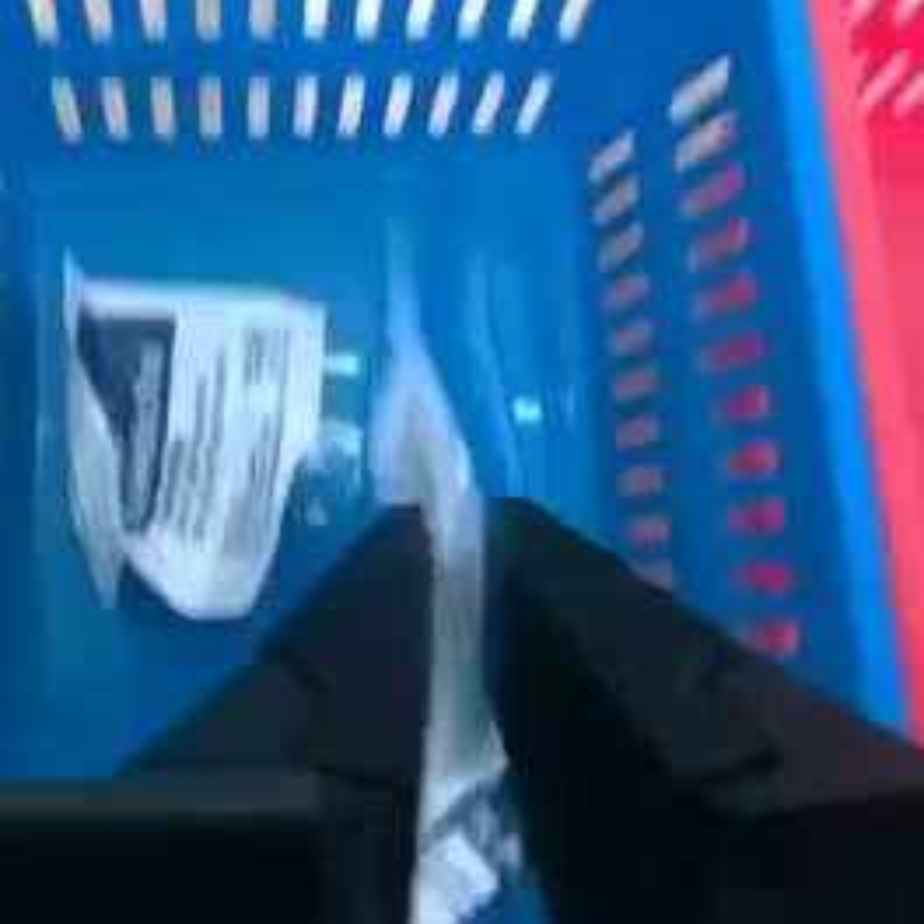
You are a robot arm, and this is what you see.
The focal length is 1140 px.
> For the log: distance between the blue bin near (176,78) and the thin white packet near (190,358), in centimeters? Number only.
4
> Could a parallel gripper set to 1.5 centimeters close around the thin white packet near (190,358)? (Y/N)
N
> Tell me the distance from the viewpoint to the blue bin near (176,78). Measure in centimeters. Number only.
16
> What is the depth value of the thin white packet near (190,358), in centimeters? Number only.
17
